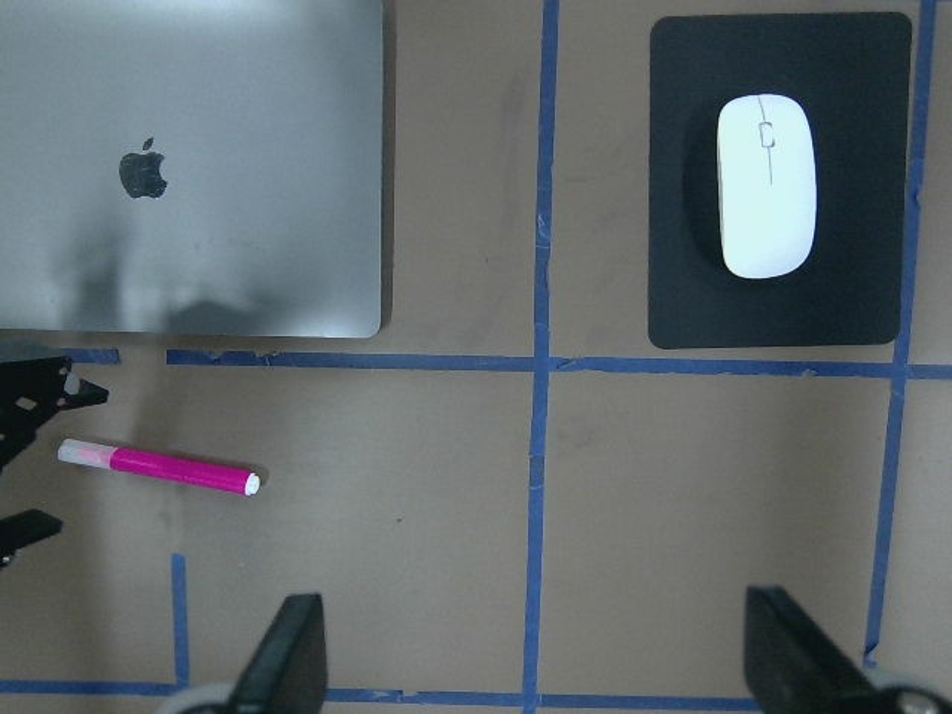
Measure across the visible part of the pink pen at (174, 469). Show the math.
Actual span: about 13.6 cm
Opposite edges: (60, 448), (259, 485)
Span in pixels = sqrt((259 - 60)^2 + (485 - 448)^2) = 202 px
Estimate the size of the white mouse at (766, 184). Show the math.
Actual span: about 11.3 cm
Opposite edges: (763, 94), (771, 277)
Span in pixels = sqrt((771 - 763)^2 + (277 - 94)^2) = 183 px
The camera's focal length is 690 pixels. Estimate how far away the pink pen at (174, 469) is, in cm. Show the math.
Distance from the camera = focal length * actual span / span in pixels = 690 * 13.6 / 202 = 46.5 cm
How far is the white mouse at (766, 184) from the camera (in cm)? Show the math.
Distance from the camera = focal length * actual span / span in pixels = 690 * 11.3 / 183 = 42.6 cm
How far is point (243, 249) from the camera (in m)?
0.447
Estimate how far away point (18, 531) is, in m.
0.316
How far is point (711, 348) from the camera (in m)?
0.460
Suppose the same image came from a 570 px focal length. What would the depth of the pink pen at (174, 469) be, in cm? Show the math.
Distance from the camera = focal length * actual span / span in pixels = 570 * 13.6 / 202 = 38.4 cm
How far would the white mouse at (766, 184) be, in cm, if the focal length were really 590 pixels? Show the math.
Distance from the camera = focal length * actual span / span in pixels = 590 * 11.3 / 183 = 36.4 cm
